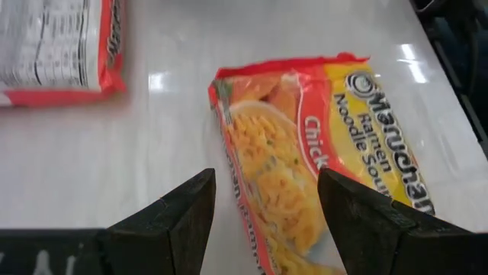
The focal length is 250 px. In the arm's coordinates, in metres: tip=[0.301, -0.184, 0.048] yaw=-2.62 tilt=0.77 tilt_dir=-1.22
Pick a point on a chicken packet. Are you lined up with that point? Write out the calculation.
Chicken packet: at (286, 153)
Where the gripper would land if lowered straight down: (262, 188)
Error right in the image ≈ 0.014 m
Error up in the image ≈ 0.018 m
Image right, in the arm's axes = (cos(yaw), sin(yaw)) = (cos(-2.62), sin(-2.62)) = (-0.867, -0.498)
Image up, in the arm's axes = (-sin(yaw), cos(yaw)) = (0.498, -0.867)
Move = error right × image right + error up × image up = 0.014 × (-0.867, -0.498) + 0.018 × (0.498, -0.867) = (-0.003, -0.023) m
New position = tip + move = (0.301, -0.184) + (-0.003, -0.023) = (0.298, -0.207) m
Length of the move = √((-0.003)² + (-0.023)²) = 0.023 m
Lined up (within 0.02 m)? 0.023 ≥ 0.02, so no
